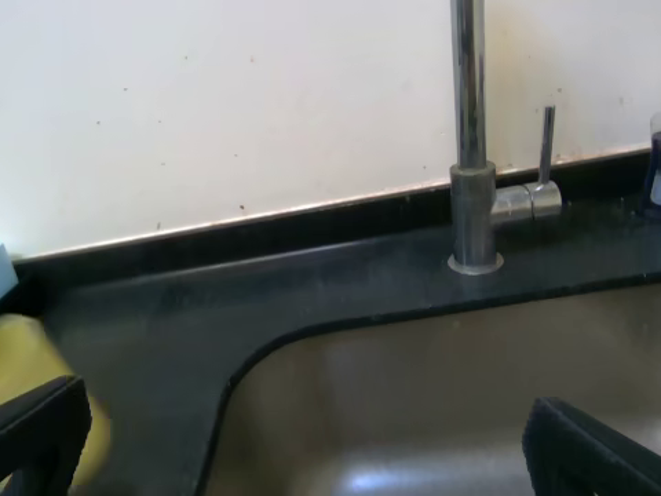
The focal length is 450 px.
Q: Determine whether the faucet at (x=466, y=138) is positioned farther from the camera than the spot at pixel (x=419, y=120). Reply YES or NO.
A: NO
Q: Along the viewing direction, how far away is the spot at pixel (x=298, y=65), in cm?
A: Approx. 44.7 centimeters
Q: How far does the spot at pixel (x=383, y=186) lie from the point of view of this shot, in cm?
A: Approx. 50.0 centimeters
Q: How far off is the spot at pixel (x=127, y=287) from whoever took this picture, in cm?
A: Approx. 50.6 centimeters
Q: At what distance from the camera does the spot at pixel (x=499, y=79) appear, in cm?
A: Approx. 45.6 centimeters
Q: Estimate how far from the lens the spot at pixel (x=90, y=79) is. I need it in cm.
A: Approx. 44.8 centimeters
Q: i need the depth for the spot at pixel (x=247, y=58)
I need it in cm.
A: Approx. 44.3 centimeters
